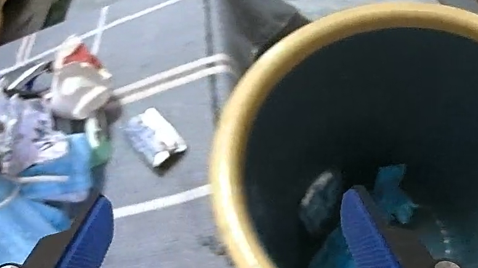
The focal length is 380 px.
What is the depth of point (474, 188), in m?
0.316
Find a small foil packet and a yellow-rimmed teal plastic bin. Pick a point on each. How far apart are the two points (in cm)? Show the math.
Small foil packet: pixel (151, 133), depth: about 28.5 cm
Yellow-rimmed teal plastic bin: pixel (435, 88), depth: about 29.7 cm
Difference across the image: about 24.2 cm
Depth difference = 29.7 - 28.5 = 1.2 cm
Distance = sqrt(difference across the image^2 + depth difference^2) = sqrt(24.2^2 + 1.2^2) = 24.2 cm
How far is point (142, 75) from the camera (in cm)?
34.8
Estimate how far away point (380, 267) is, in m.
0.085
